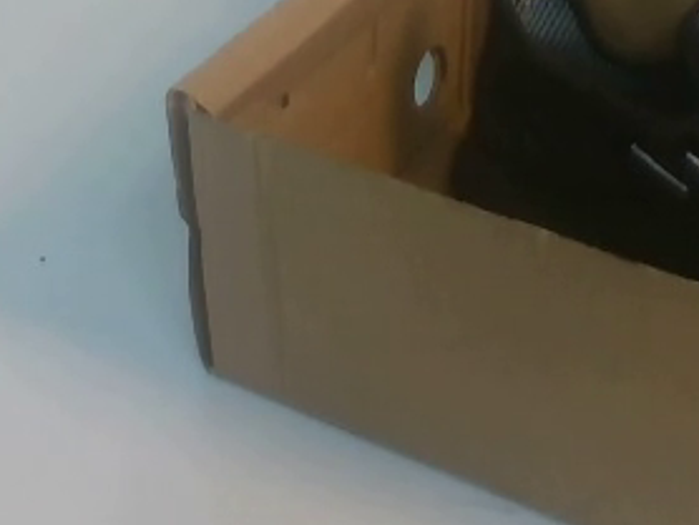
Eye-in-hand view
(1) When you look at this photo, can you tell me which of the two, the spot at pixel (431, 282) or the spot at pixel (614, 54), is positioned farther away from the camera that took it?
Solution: The spot at pixel (614, 54).
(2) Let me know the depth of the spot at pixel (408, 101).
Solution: 64.1 cm from the camera.
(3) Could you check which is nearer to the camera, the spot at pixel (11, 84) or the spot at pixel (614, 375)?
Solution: The spot at pixel (614, 375), I think.
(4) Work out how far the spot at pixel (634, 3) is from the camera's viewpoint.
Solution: Roughly 61.7 cm from the viewpoint.
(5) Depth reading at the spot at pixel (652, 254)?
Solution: Roughly 57.9 cm.
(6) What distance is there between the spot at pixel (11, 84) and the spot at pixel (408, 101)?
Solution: It comes to 20.4 cm.
